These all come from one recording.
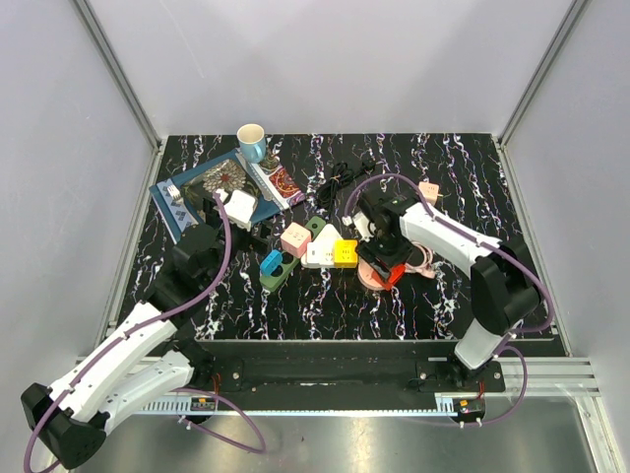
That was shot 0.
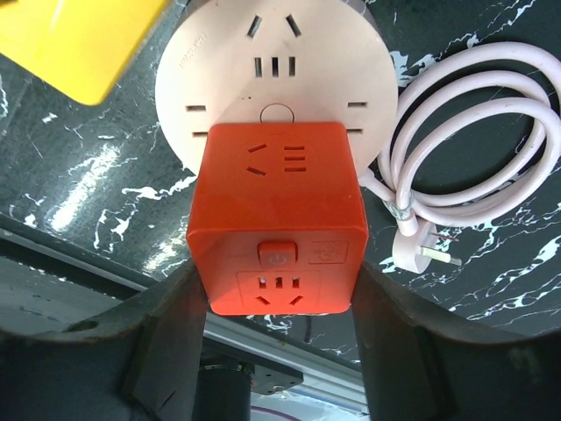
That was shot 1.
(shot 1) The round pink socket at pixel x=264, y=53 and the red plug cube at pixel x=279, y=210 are 5.7 cm apart.
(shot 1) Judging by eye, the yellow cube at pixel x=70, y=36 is 6.7 cm from the camera.
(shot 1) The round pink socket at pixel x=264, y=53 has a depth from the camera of 11.9 cm.
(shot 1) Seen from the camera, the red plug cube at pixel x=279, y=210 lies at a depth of 10.5 cm.
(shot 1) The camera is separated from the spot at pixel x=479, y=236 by 25.3 cm.
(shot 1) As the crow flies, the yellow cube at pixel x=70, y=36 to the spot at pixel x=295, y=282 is 9.3 cm.
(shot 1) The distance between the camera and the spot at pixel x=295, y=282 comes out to 12.1 cm.
